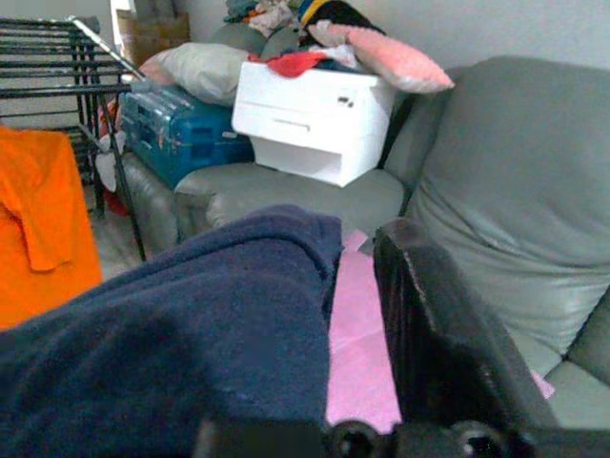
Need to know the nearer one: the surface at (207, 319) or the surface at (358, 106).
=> In this photo, of the surface at (207, 319) and the surface at (358, 106), the one closer to the camera is the surface at (207, 319).
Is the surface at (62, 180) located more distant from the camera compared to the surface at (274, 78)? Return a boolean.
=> False
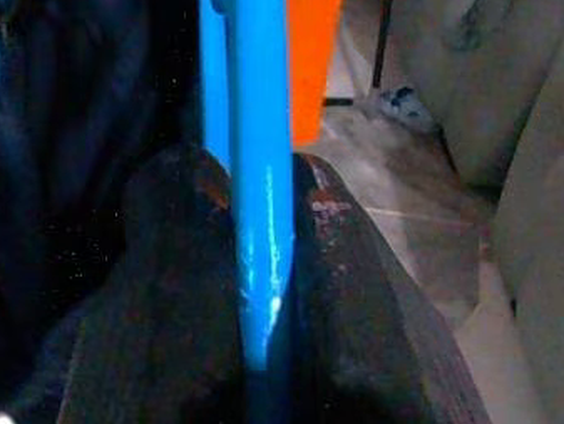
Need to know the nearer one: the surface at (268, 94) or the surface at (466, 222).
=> In this photo, of the surface at (268, 94) and the surface at (466, 222), the one closer to the camera is the surface at (268, 94).
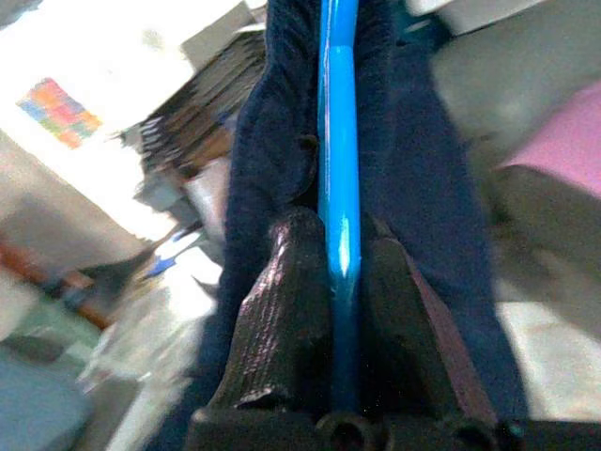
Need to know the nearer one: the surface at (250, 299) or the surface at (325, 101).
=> In this photo, of the surface at (250, 299) and the surface at (325, 101), the one closer to the camera is the surface at (250, 299).
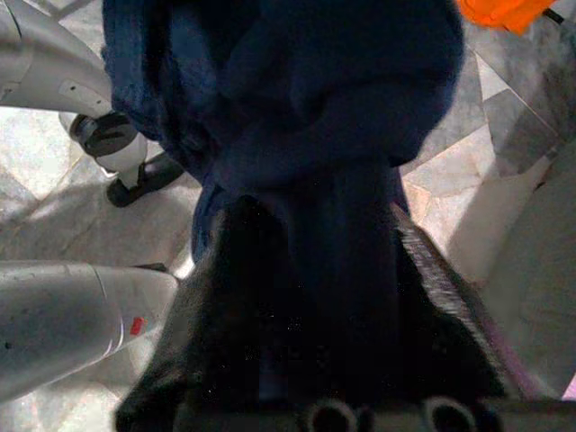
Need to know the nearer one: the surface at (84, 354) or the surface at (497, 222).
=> In this photo, of the surface at (84, 354) and the surface at (497, 222), the one closer to the camera is the surface at (84, 354).
